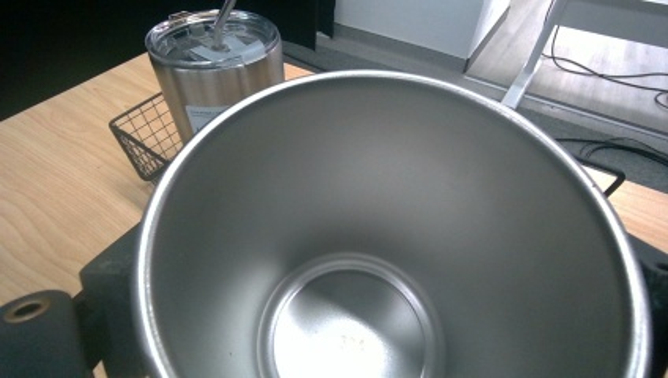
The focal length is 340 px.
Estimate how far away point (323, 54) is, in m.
1.830
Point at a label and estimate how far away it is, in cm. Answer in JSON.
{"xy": [200, 114], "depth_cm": 22.2}
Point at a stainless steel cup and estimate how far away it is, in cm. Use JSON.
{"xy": [210, 74], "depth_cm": 20.7}
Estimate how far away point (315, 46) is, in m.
1.858
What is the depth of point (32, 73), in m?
0.827
